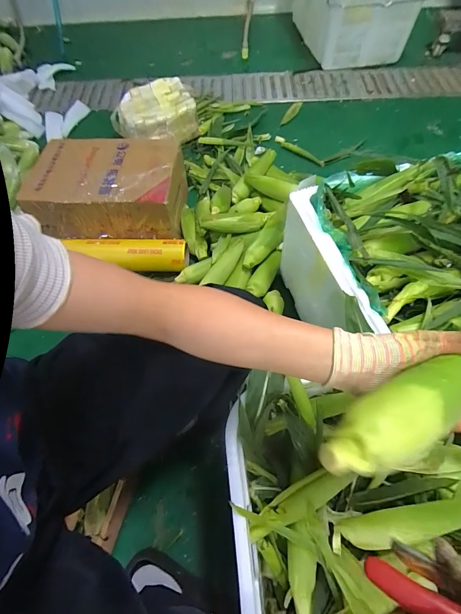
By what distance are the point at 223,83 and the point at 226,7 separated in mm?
707

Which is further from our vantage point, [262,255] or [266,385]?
[262,255]

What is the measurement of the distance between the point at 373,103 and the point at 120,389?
1.598m

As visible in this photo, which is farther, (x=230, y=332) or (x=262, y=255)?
(x=262, y=255)

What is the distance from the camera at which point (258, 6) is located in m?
1.883

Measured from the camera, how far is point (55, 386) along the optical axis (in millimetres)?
433

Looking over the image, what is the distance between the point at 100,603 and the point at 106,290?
347 millimetres

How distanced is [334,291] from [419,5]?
1.448 m

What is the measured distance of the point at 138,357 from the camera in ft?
1.512

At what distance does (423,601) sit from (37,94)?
2.137 m

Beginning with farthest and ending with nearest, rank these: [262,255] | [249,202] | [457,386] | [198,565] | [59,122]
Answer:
[59,122] > [249,202] > [262,255] > [198,565] > [457,386]

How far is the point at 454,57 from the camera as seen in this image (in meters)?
1.608

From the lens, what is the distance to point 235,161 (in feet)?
4.100

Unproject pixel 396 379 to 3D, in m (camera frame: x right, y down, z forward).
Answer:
(0.155, 0.068, 0.311)

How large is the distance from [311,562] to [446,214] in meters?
0.677

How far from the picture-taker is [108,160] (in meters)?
1.018

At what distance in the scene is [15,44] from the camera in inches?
71.07

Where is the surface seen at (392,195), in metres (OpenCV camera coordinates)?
(0.358, -0.246, 0.730)

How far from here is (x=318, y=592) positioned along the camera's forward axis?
44.3 centimetres

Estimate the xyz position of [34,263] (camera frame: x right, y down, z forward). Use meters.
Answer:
(-0.140, -0.031, 0.235)

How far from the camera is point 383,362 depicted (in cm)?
31.9

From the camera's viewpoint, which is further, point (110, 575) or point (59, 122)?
point (59, 122)

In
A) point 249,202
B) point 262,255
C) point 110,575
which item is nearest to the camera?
point 110,575
